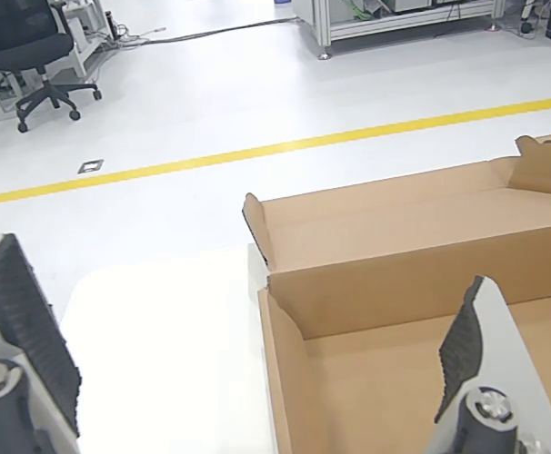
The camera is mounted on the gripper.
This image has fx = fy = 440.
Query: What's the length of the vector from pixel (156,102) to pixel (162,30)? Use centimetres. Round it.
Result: Roughly 161 centimetres.
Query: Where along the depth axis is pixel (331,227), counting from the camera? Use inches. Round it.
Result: I'd say 18 inches.
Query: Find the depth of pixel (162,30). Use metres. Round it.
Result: 4.04 metres or so.
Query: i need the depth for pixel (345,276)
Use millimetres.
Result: 353 millimetres or so.
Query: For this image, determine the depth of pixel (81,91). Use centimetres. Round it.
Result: Roughly 325 centimetres.
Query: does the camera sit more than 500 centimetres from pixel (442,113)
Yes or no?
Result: no
